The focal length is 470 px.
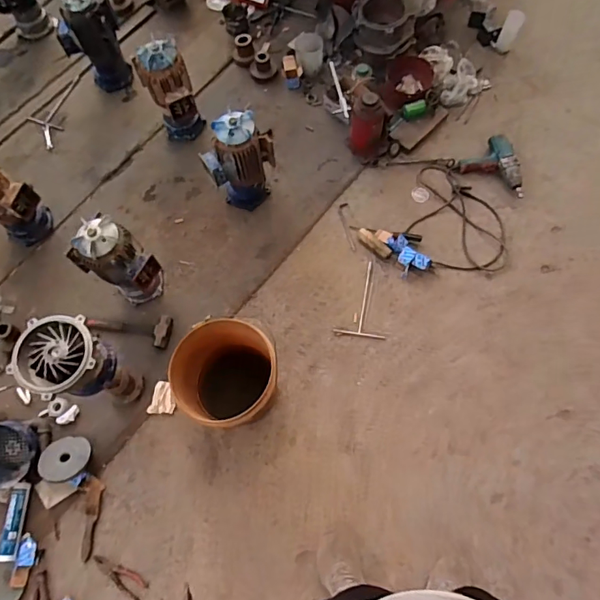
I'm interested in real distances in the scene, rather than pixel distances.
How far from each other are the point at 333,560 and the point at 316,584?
0.087m

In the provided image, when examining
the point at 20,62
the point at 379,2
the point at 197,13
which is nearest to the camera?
the point at 379,2

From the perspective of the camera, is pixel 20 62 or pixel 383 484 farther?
pixel 20 62

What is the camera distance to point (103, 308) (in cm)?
169.8

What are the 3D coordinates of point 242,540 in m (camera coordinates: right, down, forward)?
(-0.182, 0.761, 1.461)

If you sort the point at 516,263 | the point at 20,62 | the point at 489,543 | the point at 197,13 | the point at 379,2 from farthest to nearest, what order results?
the point at 197,13, the point at 20,62, the point at 379,2, the point at 516,263, the point at 489,543

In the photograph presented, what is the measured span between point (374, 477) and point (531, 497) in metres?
0.509

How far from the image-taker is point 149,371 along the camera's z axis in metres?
1.640

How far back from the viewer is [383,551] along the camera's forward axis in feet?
4.747

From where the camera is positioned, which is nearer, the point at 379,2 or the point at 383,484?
the point at 383,484

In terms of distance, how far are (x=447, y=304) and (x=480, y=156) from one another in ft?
2.507

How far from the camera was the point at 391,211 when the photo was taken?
1.897 metres

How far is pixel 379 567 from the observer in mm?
1429

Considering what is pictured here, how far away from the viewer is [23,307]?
1.756 m

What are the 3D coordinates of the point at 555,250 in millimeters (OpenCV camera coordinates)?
(1012, -197, 1853)

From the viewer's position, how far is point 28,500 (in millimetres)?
1493

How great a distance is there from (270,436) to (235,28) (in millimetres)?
1898

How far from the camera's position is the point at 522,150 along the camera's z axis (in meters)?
2.063

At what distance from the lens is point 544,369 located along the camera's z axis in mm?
1657

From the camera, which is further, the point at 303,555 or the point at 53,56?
the point at 53,56

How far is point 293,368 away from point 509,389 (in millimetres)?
746

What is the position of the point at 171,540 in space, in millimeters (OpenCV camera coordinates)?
(-412, 772, 1480)

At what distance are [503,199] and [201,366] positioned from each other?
1.386 metres
